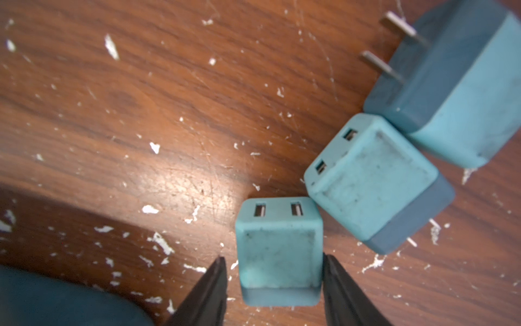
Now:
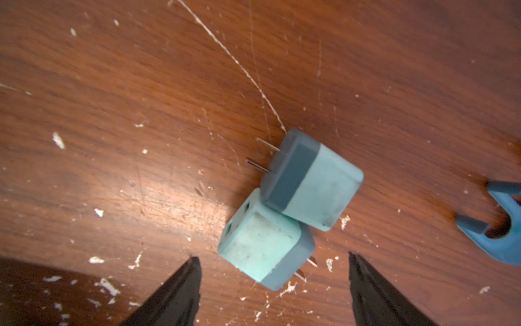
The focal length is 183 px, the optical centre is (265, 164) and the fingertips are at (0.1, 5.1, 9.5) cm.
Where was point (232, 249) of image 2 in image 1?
[335, 188]
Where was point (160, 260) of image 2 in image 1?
[221, 214]
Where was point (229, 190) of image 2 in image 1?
[315, 119]
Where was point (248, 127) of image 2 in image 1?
[354, 20]
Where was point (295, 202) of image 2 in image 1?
[445, 113]
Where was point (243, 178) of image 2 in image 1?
[336, 102]
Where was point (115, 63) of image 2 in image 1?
out of view
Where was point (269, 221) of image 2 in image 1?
[397, 144]
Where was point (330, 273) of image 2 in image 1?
[434, 246]
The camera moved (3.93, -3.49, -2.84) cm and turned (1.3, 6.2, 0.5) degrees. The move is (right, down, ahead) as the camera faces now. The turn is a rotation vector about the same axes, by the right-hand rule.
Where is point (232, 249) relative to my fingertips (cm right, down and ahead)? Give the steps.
In image 1: (335, 188)
Lens distortion: small
With the camera's turn undone = (335, 188) rotated by (-1.3, -6.2, -0.5) degrees = (314, 191)
Parallax in x = 314 − 232 = 82 px
Pixels from centre = 314 − 265 = 49 px
Depth = (focal length × move right − pixels from centre × move ahead) ÷ parallax = (183 × 3.93 − 49 × (-2.84)) ÷ 82 = (719.19 − (-139.16)) ÷ 82 = 858.35 ÷ 82 = 10.5 cm
Right of the camera ≈ -1.9 cm
Down from the camera ≈ 4.6 cm
Offset = (right, down, depth) − fingertips = (-1.9, 4.6, 10.5) − (0.1, 5.1, 9.5) = (-2.0, -0.5, 1.0) cm
If I closed now, would that point be between the fingertips? maybe
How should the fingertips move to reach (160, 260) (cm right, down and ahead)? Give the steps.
In image 1: (221, 214)
Lens distortion: small
With the camera's turn undone = (221, 214) rotated by (-1.3, -6.2, -0.5) degrees = (200, 221)
Parallax in x = 200 − 160 = 40 px
Pixels from centre = 200 − 265 = -65 px
Depth = (focal length × move right − pixels from centre × move ahead) ÷ parallax = (183 × 3.93 − (-65) × (-2.84)) ÷ 40 = (719.19 − 184.6) ÷ 40 = 534.59 ÷ 40 = 13.4 cm
Right of the camera ≈ -7.8 cm
Down from the camera ≈ 6.5 cm
Offset = (right, down, depth) − fingertips = (-7.8, 6.5, 13.4) − (0.1, 5.1, 9.5) = (-7.9, 1.4, 3.9) cm
If I closed now, would that point be between the fingertips? no
